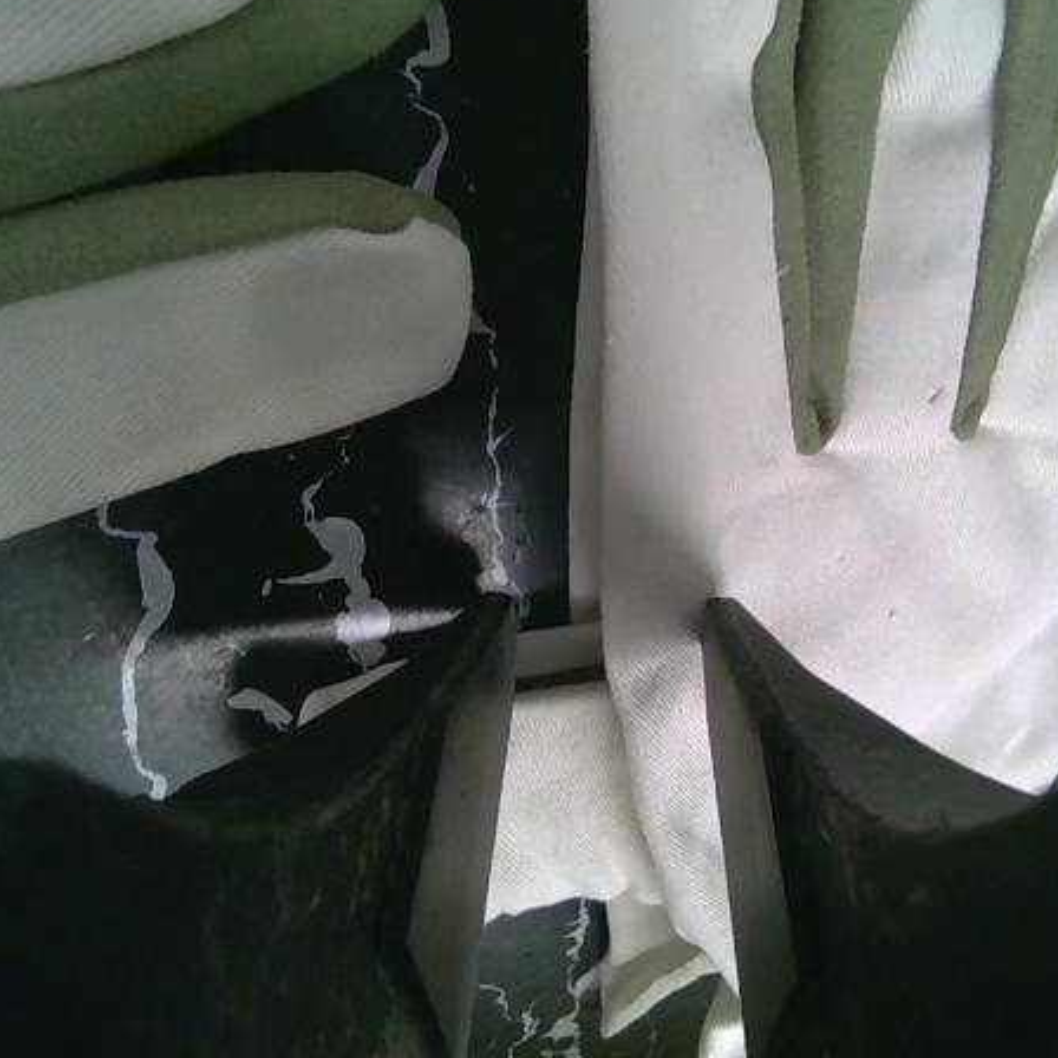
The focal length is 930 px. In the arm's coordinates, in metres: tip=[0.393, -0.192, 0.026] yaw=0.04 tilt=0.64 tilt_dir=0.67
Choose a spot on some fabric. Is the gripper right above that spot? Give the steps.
Fabric: at (34, 409)
Where the gripper would land: (607, 615)
Error right in the picture: about -0.069 m
Error up in the picture: about 0.049 m
Picture right, in the arm's axes = (cos(yaw), sin(yaw)) = (cos(0.04), sin(0.04)) = (0.999, 0.040)
Picture up, in the arm's axes = (-sin(yaw), cos(yaw)) = (-0.040, 0.999)
Move = error right * picture right + error up * picture up = -0.069 * (0.999, 0.040) + 0.049 * (-0.040, 0.999) = (-0.071, 0.046) m
Goal = tip + move = (0.393, -0.192) + (-0.071, 0.046) = (0.322, -0.146) m
Distance to move = sqrt((-0.071)^2 + 0.046^2) = 0.085 m
Lined up (within 0.02 m)? 0.085 >= 0.02, so no
